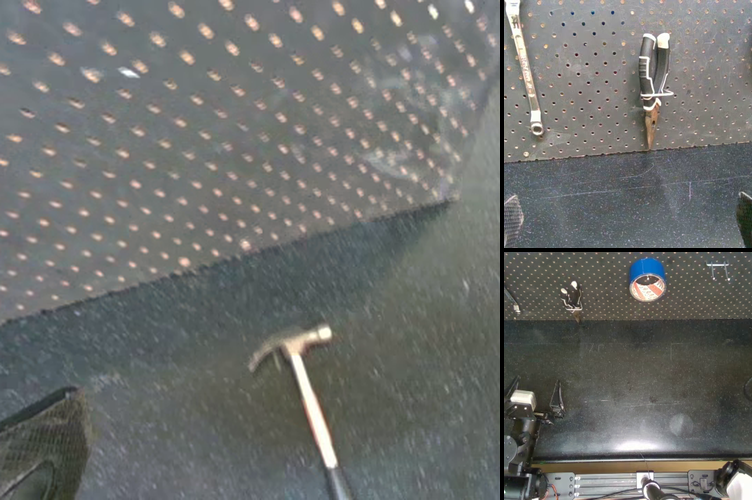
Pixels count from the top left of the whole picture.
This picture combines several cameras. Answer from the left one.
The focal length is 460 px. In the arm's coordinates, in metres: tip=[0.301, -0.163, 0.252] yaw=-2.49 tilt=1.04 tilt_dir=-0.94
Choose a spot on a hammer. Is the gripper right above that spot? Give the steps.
Hammer: pixel (310, 393)
Spot straight below the gripper: (293, 482)
Gap right in the image ≈ 0.010 m
Gap up in the image ≈ 0.060 m
Image right, in the arm's axes = (cos(yaw), sin(yaw)) = (cos(-2.49), sin(-2.49)) = (-0.795, -0.606)
Image up, in the arm's axes = (-sin(yaw), cos(yaw)) = (0.606, -0.795)
Move = gap right × image right + gap up × image up = 0.010 × (-0.795, -0.606) + 0.060 × (0.606, -0.795) = (0.028, -0.054) m
Goal = tip + move = (0.301, -0.163) + (0.028, -0.054) = (0.329, -0.217) m
Length of the move = √(0.028² + (-0.054)²) = 0.061 m
Lined up (within 0.02 m)? 0.061 ≥ 0.02, so no
